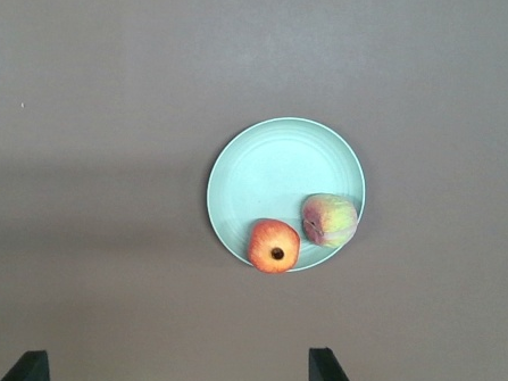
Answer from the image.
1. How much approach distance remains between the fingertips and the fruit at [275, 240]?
428mm along the approach axis.
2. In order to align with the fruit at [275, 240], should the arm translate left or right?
Right!
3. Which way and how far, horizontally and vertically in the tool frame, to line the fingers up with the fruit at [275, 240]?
Go 106mm right and 48mm down.
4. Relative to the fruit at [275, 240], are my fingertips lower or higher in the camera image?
The fingertips are lower in the camera image.
